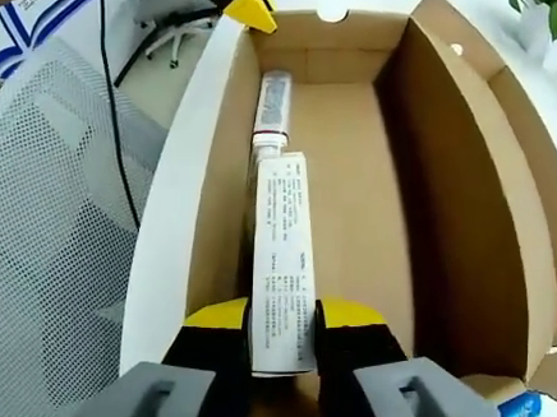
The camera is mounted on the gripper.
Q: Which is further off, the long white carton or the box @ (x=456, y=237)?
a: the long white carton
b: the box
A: b: the box
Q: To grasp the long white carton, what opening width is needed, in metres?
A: 0.027 meters
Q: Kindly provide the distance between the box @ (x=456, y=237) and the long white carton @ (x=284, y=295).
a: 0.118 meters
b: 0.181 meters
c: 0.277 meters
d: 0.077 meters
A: a: 0.118 meters
